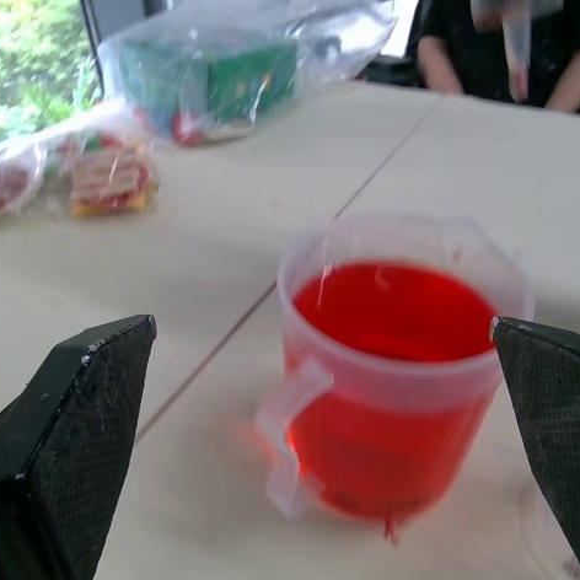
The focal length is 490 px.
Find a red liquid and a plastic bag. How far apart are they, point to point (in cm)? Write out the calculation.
Red liquid: at (379, 304), depth: about 20.8 cm
Plastic bag: at (209, 66), depth: about 47.7 cm
Difference in the image plane: about 25.7 cm
Depth difference = 47.7 - 20.8 = 26.9 cm
Straight-line distance = sqrt(difference in the image plane^2 + depth difference^2) = sqrt(25.7^2 + 26.9^2) = 37.2 cm
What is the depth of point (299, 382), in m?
0.155
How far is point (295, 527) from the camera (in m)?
0.203
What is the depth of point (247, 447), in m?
0.234
